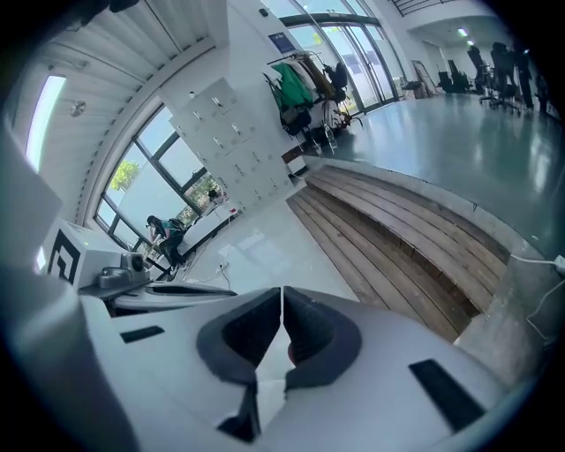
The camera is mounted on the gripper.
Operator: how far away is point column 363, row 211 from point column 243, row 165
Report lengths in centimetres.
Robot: 164.4 centimetres.
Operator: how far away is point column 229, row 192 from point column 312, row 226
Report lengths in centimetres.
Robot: 141.9 centimetres.
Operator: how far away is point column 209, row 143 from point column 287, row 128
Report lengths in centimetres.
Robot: 118.4 centimetres.
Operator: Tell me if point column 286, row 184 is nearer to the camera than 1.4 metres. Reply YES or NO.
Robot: NO.
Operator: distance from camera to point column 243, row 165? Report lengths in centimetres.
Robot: 177.5 centimetres.
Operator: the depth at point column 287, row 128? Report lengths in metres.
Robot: 1.836 metres.
